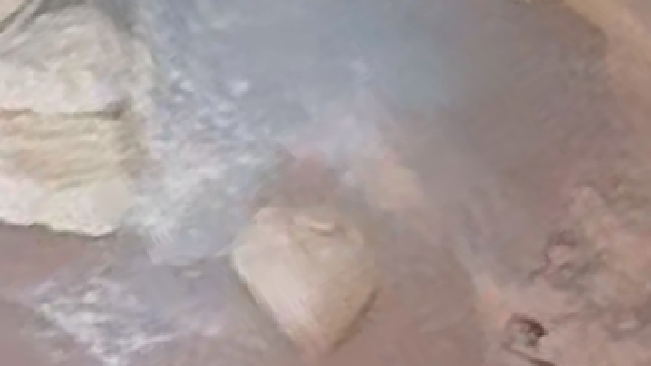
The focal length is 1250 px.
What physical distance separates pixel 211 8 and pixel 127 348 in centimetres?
16.3

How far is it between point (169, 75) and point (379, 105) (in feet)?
0.316

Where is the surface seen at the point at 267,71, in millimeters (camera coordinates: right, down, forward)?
(-26, -51, 571)

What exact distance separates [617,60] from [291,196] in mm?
162

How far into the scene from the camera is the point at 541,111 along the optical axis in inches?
21.90

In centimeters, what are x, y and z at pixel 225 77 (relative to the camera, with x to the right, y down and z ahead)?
(-4.5, -4.8, 57.0)

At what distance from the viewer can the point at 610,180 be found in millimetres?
540

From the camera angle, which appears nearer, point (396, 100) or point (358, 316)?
point (358, 316)

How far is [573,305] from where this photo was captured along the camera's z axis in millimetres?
520

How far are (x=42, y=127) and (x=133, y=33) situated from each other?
69 mm

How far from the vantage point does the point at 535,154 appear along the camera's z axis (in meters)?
0.548

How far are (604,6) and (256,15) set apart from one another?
162 mm

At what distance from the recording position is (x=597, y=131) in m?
0.552

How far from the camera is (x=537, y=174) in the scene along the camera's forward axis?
1.787 feet

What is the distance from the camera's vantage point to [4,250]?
1.788 ft

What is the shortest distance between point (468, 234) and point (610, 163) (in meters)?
0.071

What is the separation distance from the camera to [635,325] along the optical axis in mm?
515

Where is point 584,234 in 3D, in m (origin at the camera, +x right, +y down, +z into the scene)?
(0.110, 0.022, 0.529)

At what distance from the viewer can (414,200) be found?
54.1 centimetres

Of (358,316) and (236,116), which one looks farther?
(236,116)
